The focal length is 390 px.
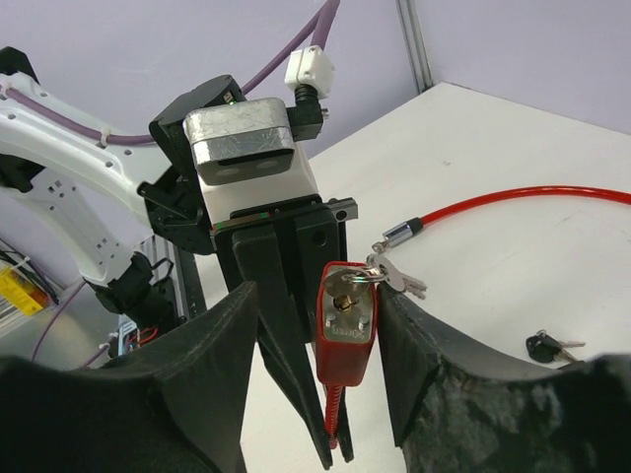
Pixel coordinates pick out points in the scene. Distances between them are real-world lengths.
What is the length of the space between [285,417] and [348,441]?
11.62 inches

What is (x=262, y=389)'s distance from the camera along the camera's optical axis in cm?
49.9

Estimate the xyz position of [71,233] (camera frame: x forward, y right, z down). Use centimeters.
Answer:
(49.6, -32.1, -1.0)

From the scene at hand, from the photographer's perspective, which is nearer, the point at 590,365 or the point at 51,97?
the point at 590,365

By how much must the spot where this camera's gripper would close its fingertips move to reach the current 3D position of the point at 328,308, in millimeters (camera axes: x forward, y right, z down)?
(-22, 4, 4)

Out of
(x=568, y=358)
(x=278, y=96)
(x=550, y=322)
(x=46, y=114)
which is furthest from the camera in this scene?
(x=278, y=96)

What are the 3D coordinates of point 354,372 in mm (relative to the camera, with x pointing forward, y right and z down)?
(132, 12, 45)

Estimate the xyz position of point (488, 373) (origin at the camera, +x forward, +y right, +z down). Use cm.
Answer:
(6.0, 2.7, 2.1)

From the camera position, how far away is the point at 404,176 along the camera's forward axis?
0.710m

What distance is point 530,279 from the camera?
0.467 metres

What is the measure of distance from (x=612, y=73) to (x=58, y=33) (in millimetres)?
897

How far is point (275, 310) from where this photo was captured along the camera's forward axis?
192mm

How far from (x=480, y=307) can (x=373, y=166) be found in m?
0.396

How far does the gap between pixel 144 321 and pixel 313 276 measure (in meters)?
0.550

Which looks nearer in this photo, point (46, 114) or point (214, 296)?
point (46, 114)

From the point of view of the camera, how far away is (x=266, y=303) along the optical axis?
0.191 metres

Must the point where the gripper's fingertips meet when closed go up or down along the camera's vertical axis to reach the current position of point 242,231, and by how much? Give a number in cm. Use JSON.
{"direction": "up", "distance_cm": 2.3}

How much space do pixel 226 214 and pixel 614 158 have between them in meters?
0.604

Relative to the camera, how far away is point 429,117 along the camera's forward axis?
2.718ft

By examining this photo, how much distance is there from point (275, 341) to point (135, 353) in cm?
11.8

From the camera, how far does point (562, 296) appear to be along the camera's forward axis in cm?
43.7

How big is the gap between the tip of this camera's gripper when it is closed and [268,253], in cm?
4.5

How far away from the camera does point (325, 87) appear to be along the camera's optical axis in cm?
17.7

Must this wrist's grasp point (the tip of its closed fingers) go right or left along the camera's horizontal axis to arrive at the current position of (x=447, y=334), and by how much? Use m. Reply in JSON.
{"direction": "right", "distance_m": 0.031}

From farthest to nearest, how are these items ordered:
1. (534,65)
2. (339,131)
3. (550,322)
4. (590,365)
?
(339,131)
(534,65)
(550,322)
(590,365)

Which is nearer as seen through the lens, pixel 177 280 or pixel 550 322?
pixel 550 322

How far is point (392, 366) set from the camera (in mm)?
109
